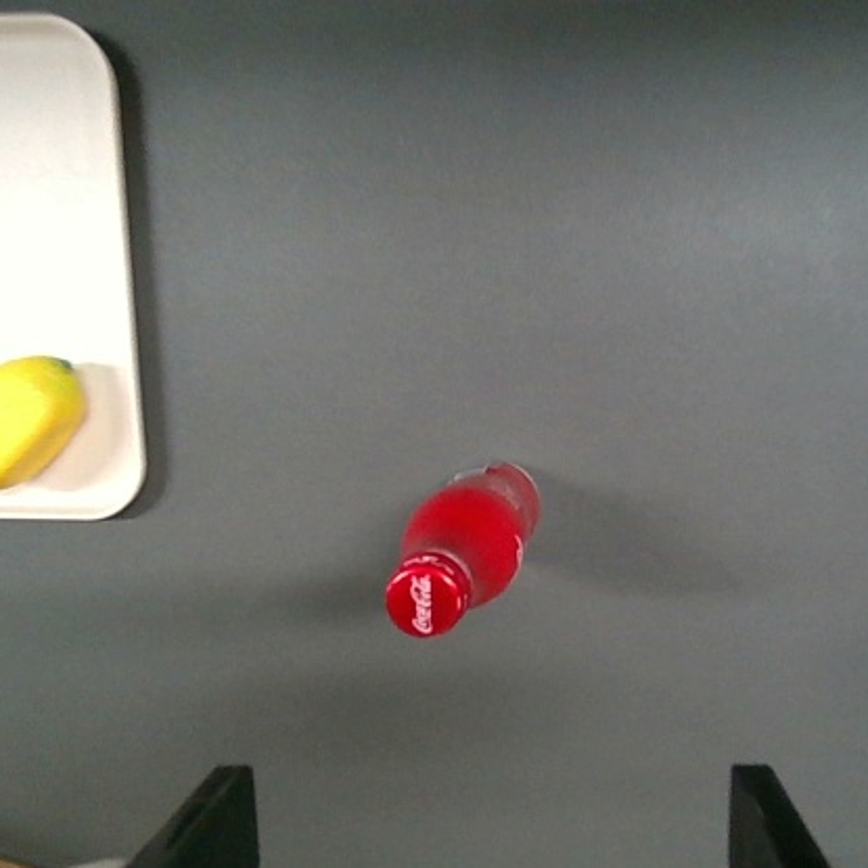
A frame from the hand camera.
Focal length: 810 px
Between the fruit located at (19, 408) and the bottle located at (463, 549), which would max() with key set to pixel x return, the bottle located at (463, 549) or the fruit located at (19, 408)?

The bottle

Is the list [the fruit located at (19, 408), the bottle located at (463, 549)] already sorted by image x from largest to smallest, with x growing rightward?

No

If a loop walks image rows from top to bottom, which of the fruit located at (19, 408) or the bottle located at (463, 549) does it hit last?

The bottle

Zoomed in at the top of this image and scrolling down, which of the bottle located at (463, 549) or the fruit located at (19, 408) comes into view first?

The fruit

